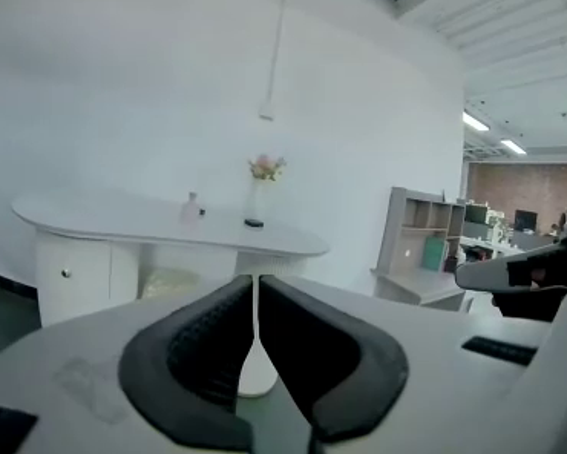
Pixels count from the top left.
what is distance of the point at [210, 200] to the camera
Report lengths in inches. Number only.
45.2
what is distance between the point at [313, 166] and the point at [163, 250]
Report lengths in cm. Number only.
94.5
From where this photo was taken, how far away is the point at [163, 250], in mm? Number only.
1112
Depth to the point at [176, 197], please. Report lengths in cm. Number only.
108.3
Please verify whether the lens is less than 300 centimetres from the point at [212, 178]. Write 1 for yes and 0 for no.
1
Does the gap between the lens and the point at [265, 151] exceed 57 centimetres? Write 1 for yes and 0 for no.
1
